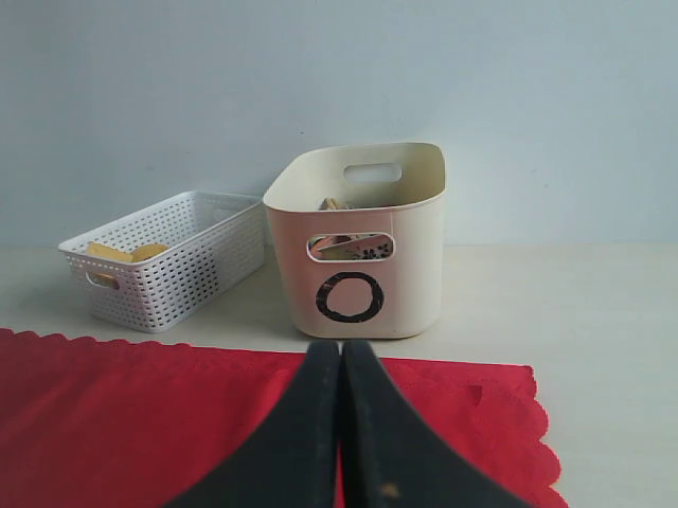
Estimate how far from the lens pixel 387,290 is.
48.8 cm.
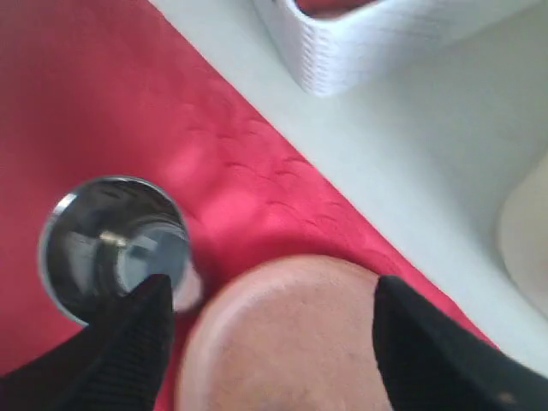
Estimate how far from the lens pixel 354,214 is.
25.7 cm.
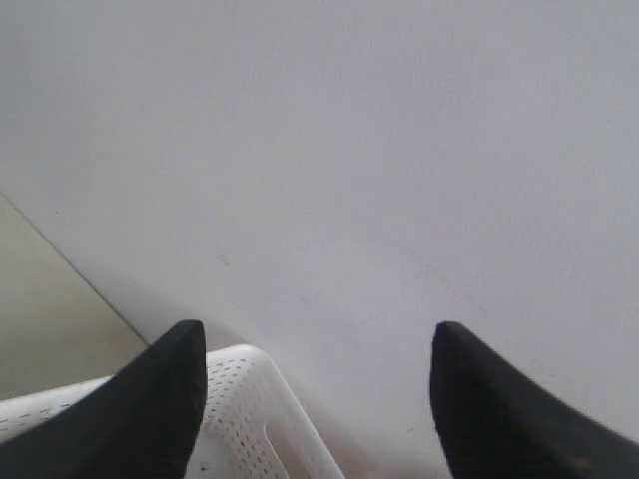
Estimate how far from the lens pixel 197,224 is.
36.6 cm.
